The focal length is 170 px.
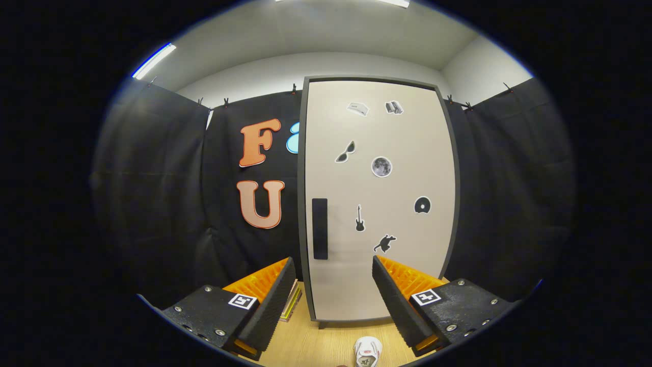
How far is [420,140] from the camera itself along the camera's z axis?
0.31 m

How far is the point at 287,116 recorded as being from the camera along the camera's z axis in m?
0.87

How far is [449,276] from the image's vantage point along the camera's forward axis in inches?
31.67

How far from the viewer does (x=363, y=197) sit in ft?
1.06

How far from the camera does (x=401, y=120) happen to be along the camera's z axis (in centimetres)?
31.5

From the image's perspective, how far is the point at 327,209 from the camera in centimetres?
31.0

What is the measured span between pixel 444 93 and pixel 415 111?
117.3 cm

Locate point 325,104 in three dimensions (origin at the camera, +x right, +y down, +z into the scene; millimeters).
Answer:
(-11, -222, 329)

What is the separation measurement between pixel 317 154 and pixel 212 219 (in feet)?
2.97

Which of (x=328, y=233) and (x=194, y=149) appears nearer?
(x=328, y=233)

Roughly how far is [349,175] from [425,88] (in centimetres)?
34.1

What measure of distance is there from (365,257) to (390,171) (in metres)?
0.21

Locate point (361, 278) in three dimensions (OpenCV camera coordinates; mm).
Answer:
(71, 230, 326)

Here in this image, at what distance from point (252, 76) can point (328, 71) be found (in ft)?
2.03

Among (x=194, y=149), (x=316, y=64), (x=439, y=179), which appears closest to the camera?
(x=439, y=179)

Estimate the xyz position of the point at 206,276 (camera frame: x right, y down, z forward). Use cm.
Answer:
(-76.9, 61.1, 67.2)

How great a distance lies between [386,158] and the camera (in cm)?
32.1

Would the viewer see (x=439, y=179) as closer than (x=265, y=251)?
Yes

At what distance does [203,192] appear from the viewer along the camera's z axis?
0.84 meters

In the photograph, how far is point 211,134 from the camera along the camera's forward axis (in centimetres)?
88.2

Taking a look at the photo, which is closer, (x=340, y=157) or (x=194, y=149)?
(x=340, y=157)

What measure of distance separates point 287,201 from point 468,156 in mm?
1194

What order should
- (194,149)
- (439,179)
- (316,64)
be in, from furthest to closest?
(316,64) → (194,149) → (439,179)
